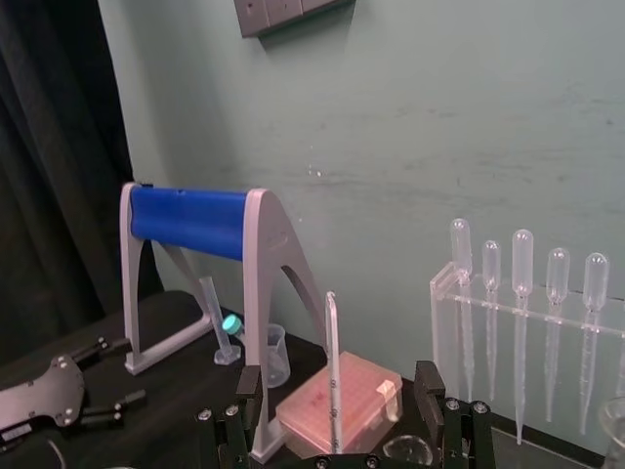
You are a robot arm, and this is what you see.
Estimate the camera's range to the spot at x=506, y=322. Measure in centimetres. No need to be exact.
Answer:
Roughly 61 centimetres.
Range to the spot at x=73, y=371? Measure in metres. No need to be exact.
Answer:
It's roughly 0.40 metres from the lens.
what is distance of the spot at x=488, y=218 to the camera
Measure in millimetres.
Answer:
Somewhere near 612 millimetres.
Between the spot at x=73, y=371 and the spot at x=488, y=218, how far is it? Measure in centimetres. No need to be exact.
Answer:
About 60 centimetres.
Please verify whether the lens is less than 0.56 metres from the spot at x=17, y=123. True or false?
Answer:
false
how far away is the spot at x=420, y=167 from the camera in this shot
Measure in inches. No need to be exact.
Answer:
Around 26 inches.
